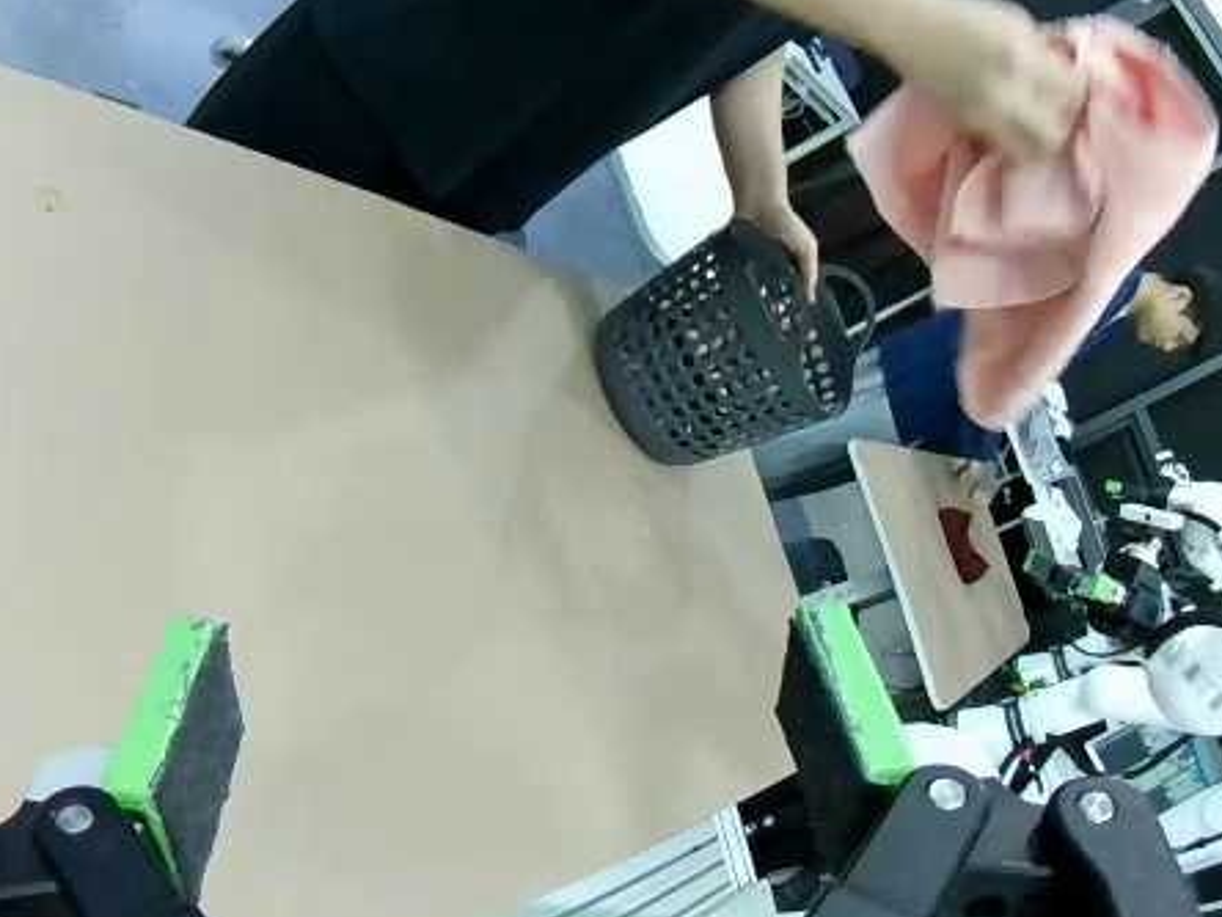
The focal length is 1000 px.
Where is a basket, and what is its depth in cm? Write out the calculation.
Pixel: (722, 359)
Opposite edges: (680, 260), (792, 427)
Span in pixels = sqrt((792 - 680)**2 + (427 - 260)**2) = 201 px
Physical span ~ 20.3 cm
Distance from the camera = focal length * physical span / span in pixels = 1000 * 20.3 / 201 = 101.0 cm
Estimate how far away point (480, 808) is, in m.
0.65
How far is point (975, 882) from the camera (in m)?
0.09
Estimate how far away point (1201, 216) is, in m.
3.52
